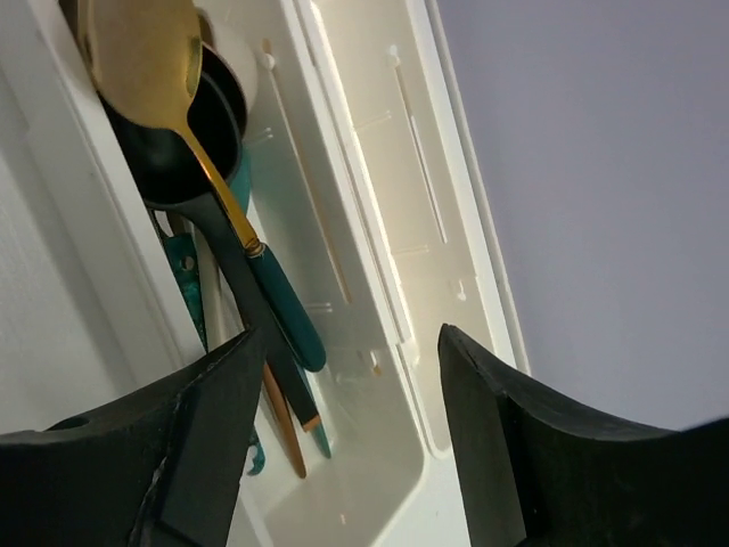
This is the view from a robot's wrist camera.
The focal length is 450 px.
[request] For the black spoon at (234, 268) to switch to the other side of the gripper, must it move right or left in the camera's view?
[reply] Right
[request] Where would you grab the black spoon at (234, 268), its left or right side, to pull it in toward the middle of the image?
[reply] Right
